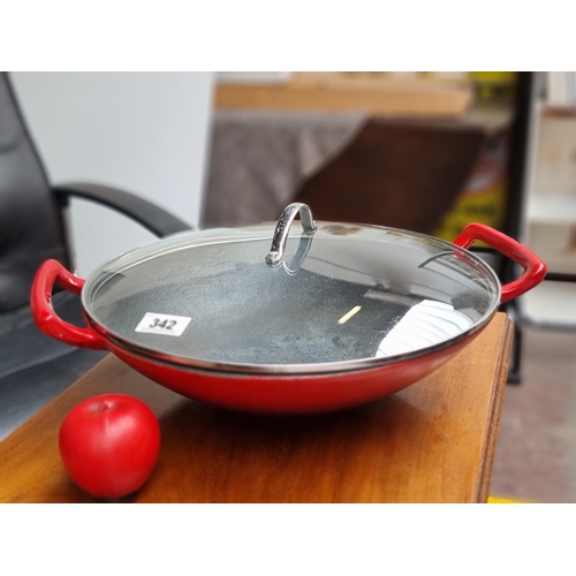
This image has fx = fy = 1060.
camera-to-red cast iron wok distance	94.1 centimetres
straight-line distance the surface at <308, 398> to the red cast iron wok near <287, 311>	8.4 centimetres
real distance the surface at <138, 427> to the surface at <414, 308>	26.4 centimetres
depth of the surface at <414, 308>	94.9 centimetres
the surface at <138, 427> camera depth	88.4 centimetres
